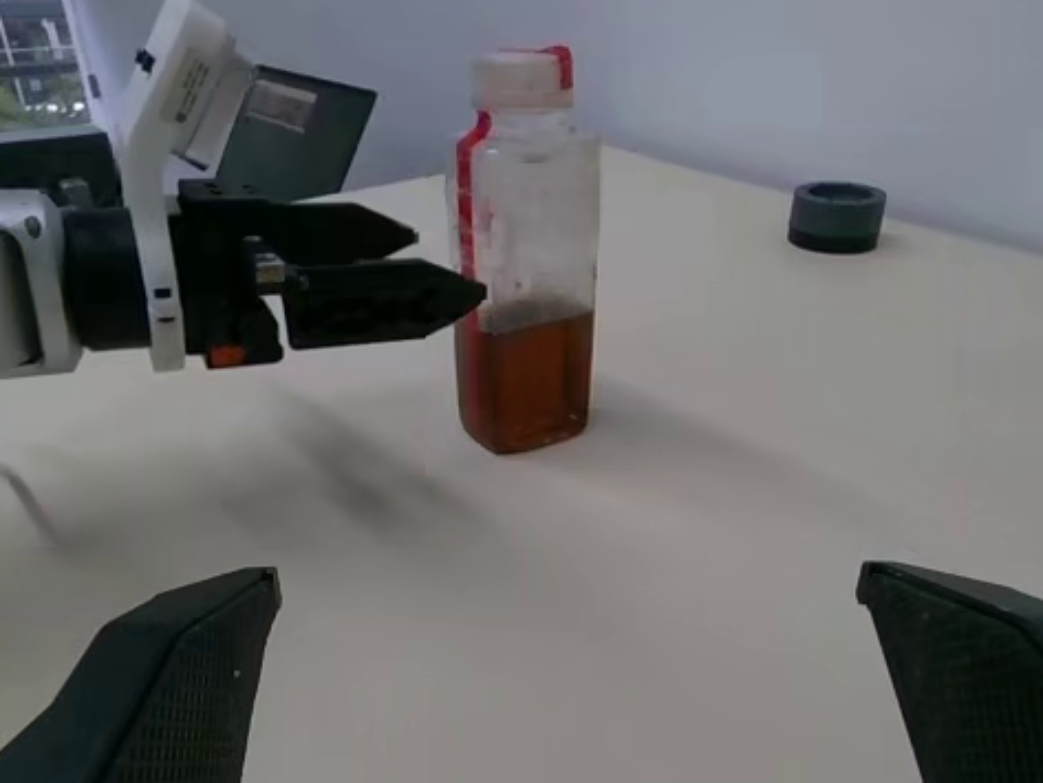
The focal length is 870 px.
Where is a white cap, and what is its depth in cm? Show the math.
Position in the image: (519, 76)
Edges: (522, 50), (524, 105)
Size in the image = √((524 − 522)² + (105 − 50)²) = 55 px
Actual size ≈ 2.0 cm
Distance from the camera = focal length × actual size ÷ size in the image = 870 × 2.0 ÷ 55 = 31.6 cm
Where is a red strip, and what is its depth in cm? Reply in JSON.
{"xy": [475, 137], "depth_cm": 32.3}
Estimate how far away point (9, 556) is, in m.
0.34
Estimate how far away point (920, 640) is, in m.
0.09
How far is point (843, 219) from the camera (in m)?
0.62
